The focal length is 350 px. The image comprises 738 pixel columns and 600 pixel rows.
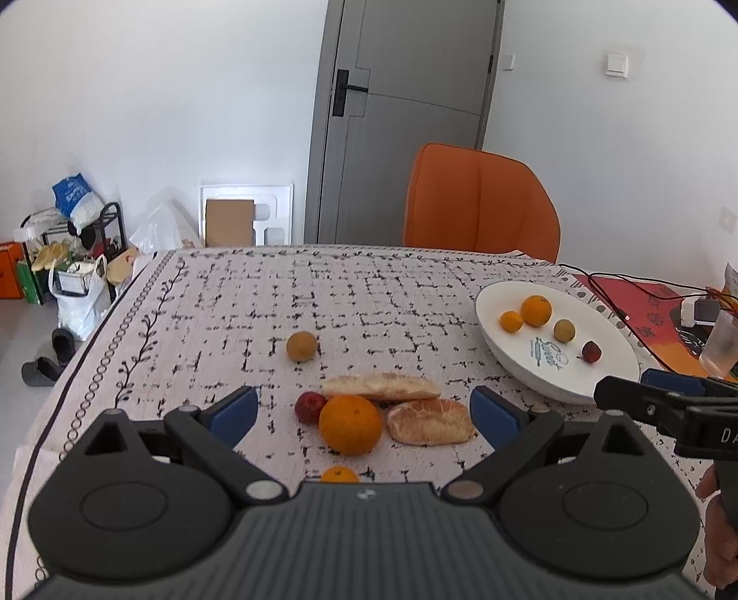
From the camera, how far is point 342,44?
4.026 ft

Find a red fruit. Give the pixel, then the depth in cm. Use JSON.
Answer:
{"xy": [308, 407], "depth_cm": 23.1}

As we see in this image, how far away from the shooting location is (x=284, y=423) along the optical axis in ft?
0.772

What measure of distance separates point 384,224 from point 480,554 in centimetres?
178.7

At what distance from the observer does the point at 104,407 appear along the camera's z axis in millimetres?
206

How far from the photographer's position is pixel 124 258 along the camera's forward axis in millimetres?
1394

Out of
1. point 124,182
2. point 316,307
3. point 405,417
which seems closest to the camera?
point 405,417

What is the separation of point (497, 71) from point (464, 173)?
1161 millimetres

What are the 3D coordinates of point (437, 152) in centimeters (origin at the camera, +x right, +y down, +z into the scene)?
(16.7, -36.7, 73.8)

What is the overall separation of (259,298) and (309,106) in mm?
1382

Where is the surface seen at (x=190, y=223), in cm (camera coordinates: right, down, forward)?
(-89.1, -42.8, 154.4)

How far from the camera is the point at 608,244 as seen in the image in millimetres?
929

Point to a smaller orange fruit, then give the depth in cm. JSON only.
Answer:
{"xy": [339, 474], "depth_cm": 18.8}

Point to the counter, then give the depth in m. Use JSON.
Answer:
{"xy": [222, 296], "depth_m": 0.362}

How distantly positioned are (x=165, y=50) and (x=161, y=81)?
165mm

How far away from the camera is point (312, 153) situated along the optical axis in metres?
1.500

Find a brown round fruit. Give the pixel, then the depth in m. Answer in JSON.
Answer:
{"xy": [301, 346], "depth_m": 0.282}

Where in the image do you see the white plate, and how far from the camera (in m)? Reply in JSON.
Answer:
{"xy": [517, 365], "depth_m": 0.271}

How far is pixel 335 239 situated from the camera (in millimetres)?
1761

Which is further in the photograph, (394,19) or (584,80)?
(394,19)

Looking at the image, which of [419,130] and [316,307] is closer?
[316,307]

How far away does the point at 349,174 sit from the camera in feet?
5.222
